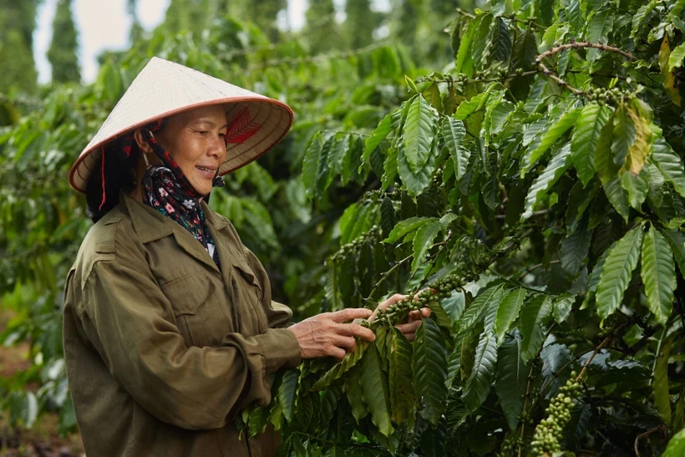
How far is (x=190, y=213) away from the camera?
1734 millimetres

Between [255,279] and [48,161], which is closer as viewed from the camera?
[255,279]

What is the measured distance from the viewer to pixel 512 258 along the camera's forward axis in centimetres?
275

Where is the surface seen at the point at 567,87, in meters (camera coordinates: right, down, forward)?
(0.46, -0.29, 1.55)

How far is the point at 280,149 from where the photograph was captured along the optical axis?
4.37 metres

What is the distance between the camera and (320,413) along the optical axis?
1.72 m

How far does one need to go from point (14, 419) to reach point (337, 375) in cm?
312

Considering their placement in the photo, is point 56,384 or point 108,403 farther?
point 56,384

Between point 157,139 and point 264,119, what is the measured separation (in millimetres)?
384

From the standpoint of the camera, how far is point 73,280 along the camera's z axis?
63.1 inches

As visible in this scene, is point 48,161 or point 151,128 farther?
point 48,161

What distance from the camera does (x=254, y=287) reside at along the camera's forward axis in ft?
5.94

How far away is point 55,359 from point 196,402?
3.15 m

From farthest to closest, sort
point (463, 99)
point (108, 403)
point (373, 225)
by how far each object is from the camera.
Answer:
point (373, 225) → point (463, 99) → point (108, 403)

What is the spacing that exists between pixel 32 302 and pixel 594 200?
4.86 meters

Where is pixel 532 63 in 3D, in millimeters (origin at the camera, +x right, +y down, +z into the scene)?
(457, -395, 1813)

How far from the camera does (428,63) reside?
34.2ft

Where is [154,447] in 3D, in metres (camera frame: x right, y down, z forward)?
(-0.39, 0.45, 1.57)

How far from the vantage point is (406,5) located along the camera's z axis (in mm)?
13641

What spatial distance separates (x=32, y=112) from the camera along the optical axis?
468 centimetres

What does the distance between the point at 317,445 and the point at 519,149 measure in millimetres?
838

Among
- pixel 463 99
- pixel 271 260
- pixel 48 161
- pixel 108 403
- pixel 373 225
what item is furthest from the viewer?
pixel 271 260

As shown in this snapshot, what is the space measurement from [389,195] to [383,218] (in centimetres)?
16
